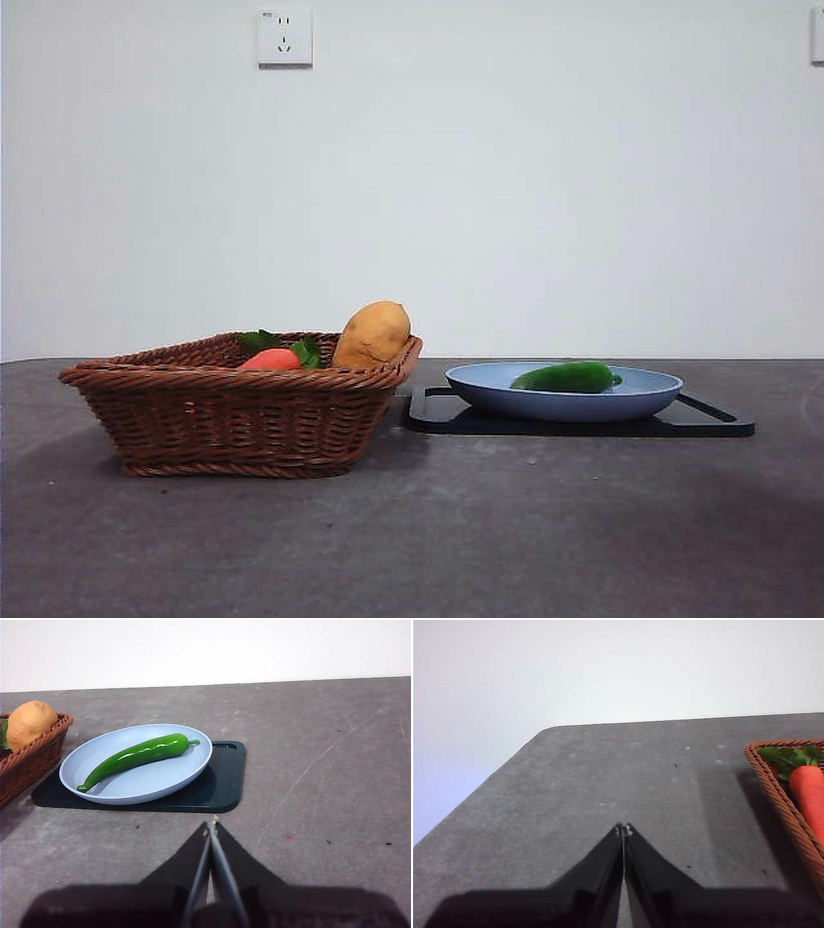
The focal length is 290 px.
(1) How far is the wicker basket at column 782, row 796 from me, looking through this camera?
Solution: 0.293 m
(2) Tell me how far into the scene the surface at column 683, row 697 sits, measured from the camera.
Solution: 0.728 m
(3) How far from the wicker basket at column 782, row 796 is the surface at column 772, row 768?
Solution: 0.133 m
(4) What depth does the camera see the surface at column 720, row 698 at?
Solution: 0.722 m
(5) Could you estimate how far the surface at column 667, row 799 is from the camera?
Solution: 0.419 m
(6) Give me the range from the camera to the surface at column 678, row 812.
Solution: 0.387 m
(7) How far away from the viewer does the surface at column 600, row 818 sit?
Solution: 0.389 m
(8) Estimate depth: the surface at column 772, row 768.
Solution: 0.412 m
